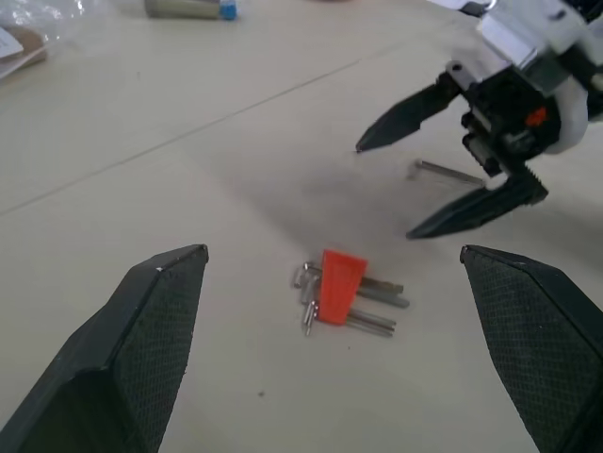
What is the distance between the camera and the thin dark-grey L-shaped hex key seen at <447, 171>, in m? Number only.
0.322
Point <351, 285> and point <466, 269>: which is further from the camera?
point <351, 285>
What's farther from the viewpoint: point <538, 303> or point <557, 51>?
point <557, 51>
